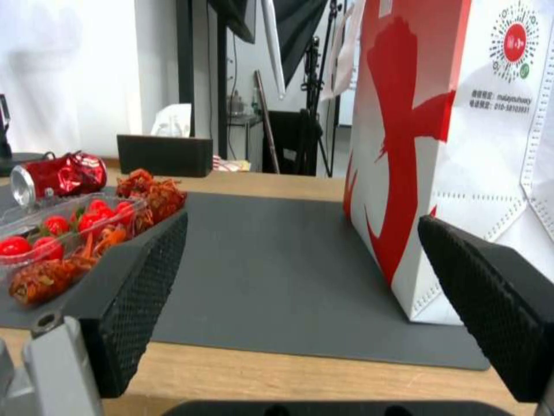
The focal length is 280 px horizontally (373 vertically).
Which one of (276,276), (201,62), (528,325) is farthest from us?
(201,62)

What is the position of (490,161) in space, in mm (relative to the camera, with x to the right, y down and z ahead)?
(182, -32, 238)

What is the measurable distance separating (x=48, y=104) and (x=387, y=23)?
0.962 meters

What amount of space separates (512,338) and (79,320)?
0.372 ft

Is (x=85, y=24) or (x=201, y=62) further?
(x=201, y=62)

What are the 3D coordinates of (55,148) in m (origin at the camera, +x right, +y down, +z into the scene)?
(-0.685, -0.144, 0.855)

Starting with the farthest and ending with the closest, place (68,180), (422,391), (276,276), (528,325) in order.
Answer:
1. (68,180)
2. (276,276)
3. (422,391)
4. (528,325)

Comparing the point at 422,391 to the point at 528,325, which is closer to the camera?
the point at 528,325

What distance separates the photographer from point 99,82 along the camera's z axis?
30.38 inches

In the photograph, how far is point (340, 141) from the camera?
8.837ft

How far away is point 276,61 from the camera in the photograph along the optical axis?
124.5 cm

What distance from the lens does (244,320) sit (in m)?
0.269

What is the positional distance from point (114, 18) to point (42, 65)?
250 mm

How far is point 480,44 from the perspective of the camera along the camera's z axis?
0.219 meters

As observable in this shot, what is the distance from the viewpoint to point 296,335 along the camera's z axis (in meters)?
0.254

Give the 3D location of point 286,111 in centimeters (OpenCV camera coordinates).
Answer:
(8.6, -74.6, 281.6)

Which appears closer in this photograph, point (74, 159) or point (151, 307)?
point (151, 307)

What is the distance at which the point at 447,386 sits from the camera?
0.209m

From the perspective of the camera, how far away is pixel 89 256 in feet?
1.008

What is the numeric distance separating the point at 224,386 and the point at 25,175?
0.486 m

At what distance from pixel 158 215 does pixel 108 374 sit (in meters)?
0.400

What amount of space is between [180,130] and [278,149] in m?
2.124

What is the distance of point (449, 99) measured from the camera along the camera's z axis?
0.745ft
